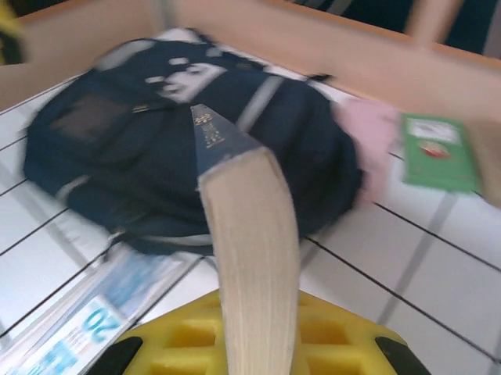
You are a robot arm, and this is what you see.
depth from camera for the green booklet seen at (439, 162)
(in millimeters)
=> It's about 431 millimeters away.
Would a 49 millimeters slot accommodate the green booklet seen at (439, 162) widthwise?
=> no
